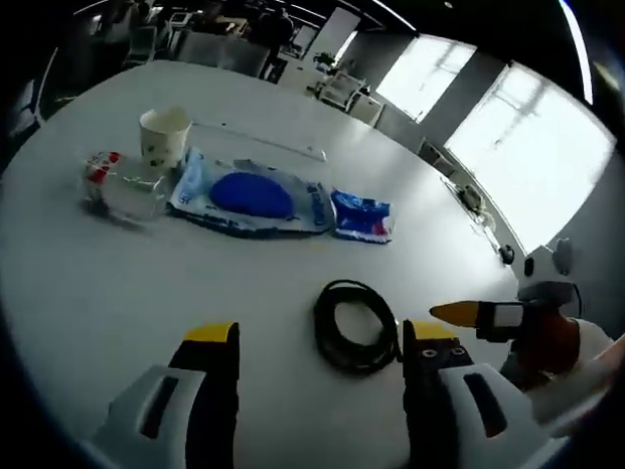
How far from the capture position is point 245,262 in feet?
0.70

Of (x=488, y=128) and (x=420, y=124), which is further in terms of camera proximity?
(x=420, y=124)

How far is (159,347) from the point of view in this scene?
0.395 feet

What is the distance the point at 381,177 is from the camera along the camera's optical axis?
22.05 inches

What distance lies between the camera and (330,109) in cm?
83.7

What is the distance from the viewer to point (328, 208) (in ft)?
0.97

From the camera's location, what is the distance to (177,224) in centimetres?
19.7

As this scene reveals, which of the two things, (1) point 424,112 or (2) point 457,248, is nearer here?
(2) point 457,248

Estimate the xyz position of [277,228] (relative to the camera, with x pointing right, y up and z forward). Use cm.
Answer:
(-4.2, 0.6, 25.0)

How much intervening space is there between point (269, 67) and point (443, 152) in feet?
8.50

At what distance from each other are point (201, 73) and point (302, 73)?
250.7 cm

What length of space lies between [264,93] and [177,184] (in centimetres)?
58.3

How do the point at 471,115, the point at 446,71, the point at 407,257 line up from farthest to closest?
the point at 446,71, the point at 471,115, the point at 407,257

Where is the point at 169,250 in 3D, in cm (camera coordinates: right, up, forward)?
(-14.2, -1.6, 17.7)

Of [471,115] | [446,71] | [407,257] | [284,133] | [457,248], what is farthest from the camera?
[446,71]

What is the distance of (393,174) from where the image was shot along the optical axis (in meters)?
0.63

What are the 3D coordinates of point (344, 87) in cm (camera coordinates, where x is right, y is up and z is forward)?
(46.0, 220.4, 260.8)

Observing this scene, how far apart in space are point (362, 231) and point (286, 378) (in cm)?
24.9

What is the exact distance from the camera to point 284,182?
0.31 meters

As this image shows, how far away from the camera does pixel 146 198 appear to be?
160mm

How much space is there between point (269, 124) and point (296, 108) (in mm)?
241

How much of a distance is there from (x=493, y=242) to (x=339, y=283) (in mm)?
1422

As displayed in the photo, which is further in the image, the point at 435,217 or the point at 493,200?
the point at 493,200
